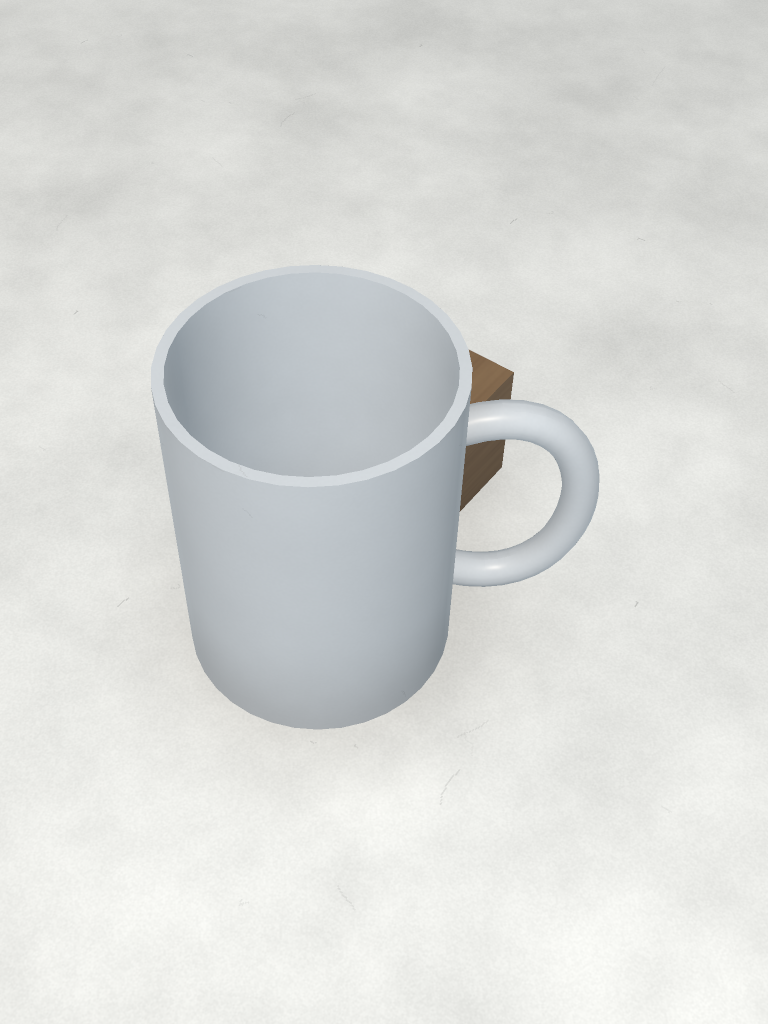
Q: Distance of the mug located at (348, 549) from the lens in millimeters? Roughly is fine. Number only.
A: 302
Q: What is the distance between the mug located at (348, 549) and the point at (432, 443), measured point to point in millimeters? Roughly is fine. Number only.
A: 32
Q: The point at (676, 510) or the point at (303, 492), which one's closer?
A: point at (303, 492)
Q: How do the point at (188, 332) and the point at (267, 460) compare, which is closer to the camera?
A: point at (188, 332)
